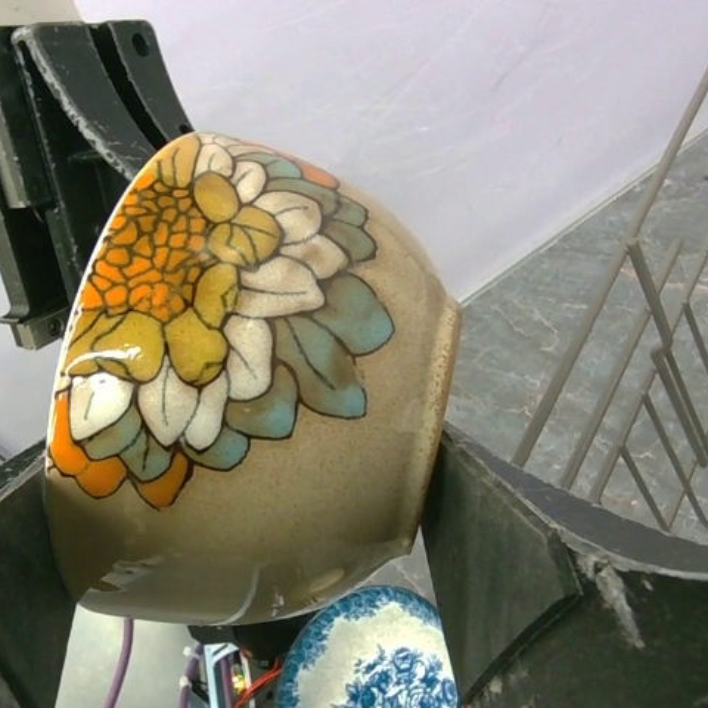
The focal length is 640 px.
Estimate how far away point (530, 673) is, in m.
0.084
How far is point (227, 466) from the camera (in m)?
0.103
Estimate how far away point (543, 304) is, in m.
0.603
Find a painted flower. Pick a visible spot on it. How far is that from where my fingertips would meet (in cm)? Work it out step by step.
Where the fingertips would meet: at (255, 427), depth ≈ 15.0 cm
Painted flower: at (227, 320), depth ≈ 10.5 cm
Ahead = object depth - fingertip depth = 10.5 - 15.0 = -4.5 cm
Right of the fingertips ≈ -0.4 cm
Down from the fingertips ≈ -2.3 cm
Total distance = √(ahead² + right² + down²) = √((-4.5)² + (-0.4)² + (-2.3)²) = 5.1 cm
